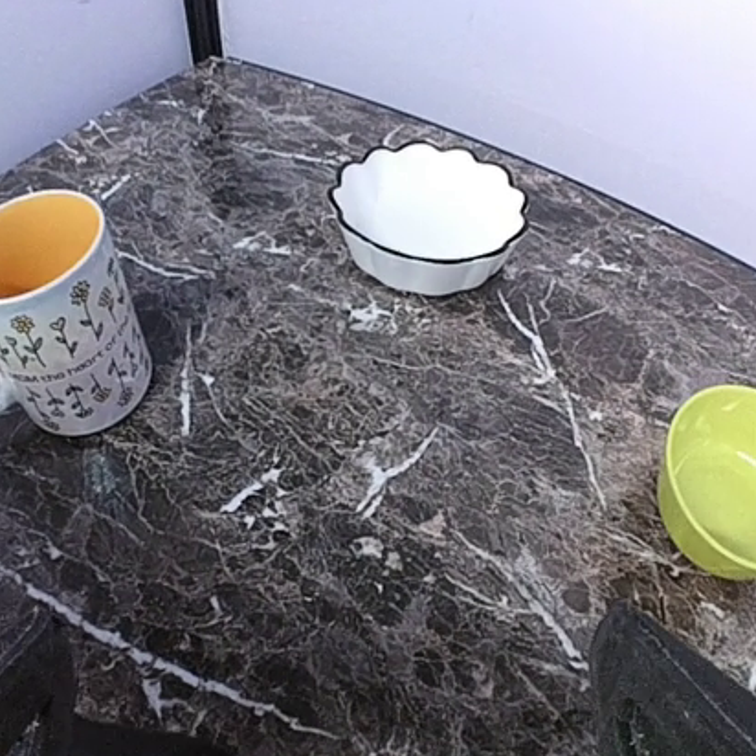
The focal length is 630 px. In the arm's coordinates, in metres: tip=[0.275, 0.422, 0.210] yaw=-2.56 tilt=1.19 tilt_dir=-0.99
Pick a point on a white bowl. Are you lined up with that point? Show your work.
White bowl: pixel (432, 219)
Where the gripper would land if lowered vertically: (331, 753)
Error right in the image ≈ 0.076 m
Error up in the image ≈ 0.356 m
Image right, in the arm's axes = (cos(yaw), sin(yaw)) = (cos(-2.56), sin(-2.56)) = (-0.836, -0.549)
Image up, in the arm's axes = (-sin(yaw), cos(yaw)) = (0.549, -0.836)
Move = error right · image right + error up · image up = 0.076 · (-0.836, -0.549) + 0.356 · (0.549, -0.836) = (0.132, -0.339) m
Goal = tip + move = (0.275, 0.422) + (0.132, -0.339) = (0.407, 0.083) m
Length of the move = √(0.132² + (-0.339)²) = 0.364 m
Lined up (within 0.02 m)? 0.364 ≥ 0.02, so no
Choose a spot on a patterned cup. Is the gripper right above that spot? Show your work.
Patterned cup: pixel (48, 344)
Where the gripper would land if lowered vertically: (331, 753)
Error right in the image ≈ -0.138 m
Error up in the image ≈ 0.166 m
Image right, in the arm's axes = (cos(yaw), sin(yaw)) = (cos(-2.56), sin(-2.56)) = (-0.836, -0.549)
Image up, in the arm's axes = (-sin(yaw), cos(yaw)) = (0.549, -0.836)
Move = error right · image right + error up · image up = -0.138 · (-0.836, -0.549) + 0.166 · (0.549, -0.836) = (0.207, -0.063) m
Goal = tip + move = (0.275, 0.422) + (0.207, -0.063) = (0.482, 0.359) m
Length of the move = √(0.207² + (-0.063)²) = 0.216 m
Lined up (within 0.02 m)? 0.216 ≥ 0.02, so no
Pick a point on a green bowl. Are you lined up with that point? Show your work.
Green bowl: pixel (749, 490)
Where the gripper would land if lowered vertically: (331, 753)
Error right in the image ≈ 0.242 m
Error up in the image ≈ 0.114 m
Image right, in the arm's axes = (cos(yaw), sin(yaw)) = (cos(-2.56), sin(-2.56)) = (-0.836, -0.549)
Image up, in the arm's axes = (-sin(yaw), cos(yaw)) = (0.549, -0.836)
Move = error right · image right + error up · image up = 0.242 · (-0.836, -0.549) + 0.114 · (0.549, -0.836) = (-0.140, -0.228) m
Goal = tip + move = (0.275, 0.422) + (-0.140, -0.228) = (0.135, 0.194) m
Length of the move = √((-0.140)² + (-0.228)²) = 0.268 m
Lined up (within 0.02 m)? 0.268 ≥ 0.02, so no
